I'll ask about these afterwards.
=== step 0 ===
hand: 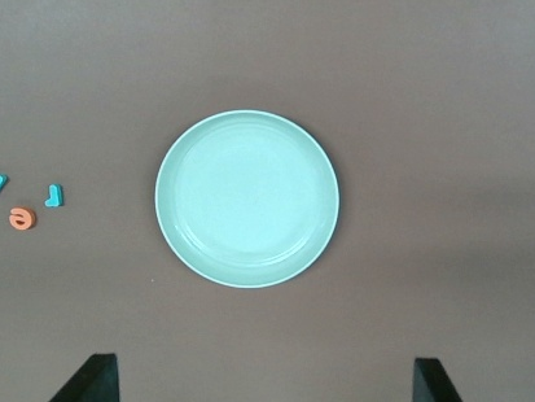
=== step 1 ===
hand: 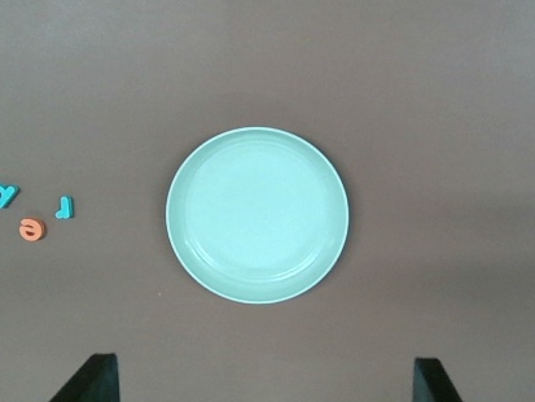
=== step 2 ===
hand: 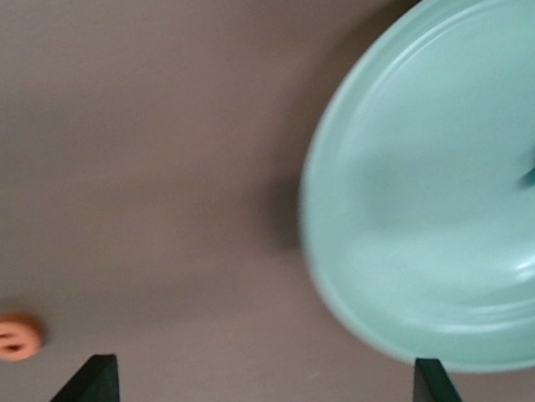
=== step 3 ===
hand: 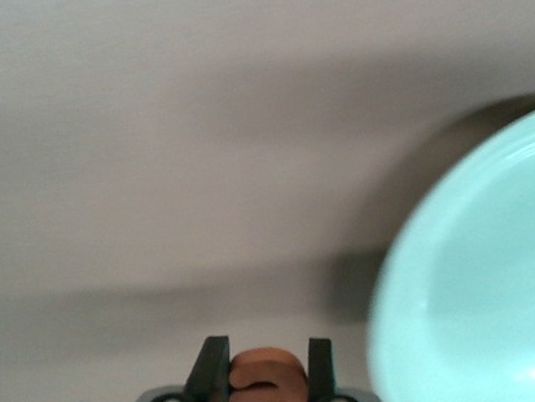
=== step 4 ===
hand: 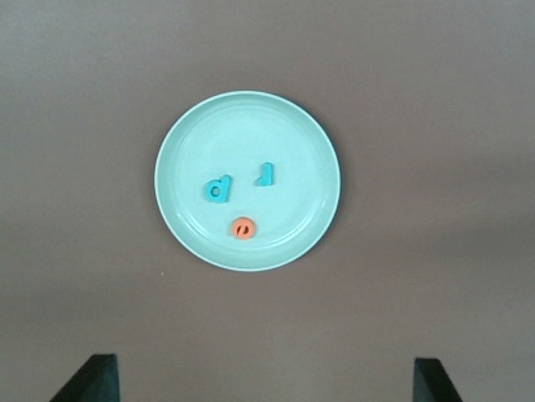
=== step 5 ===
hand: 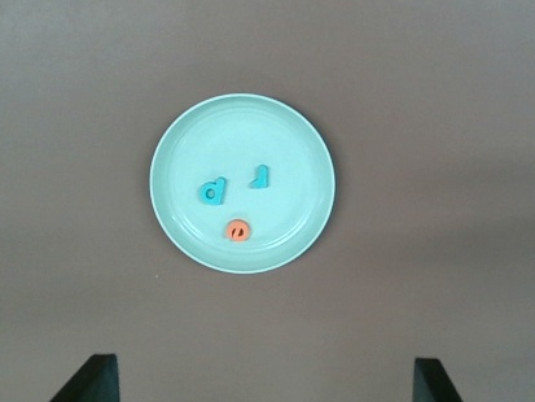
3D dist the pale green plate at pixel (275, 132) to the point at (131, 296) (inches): 10
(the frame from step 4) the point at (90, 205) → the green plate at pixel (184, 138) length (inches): 5
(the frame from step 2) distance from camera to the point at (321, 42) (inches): 8
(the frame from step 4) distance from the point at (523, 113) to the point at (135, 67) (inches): 17
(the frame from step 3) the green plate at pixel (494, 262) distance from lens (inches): 9
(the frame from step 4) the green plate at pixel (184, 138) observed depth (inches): 22
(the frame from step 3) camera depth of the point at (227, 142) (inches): 8
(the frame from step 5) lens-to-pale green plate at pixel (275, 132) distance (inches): 22
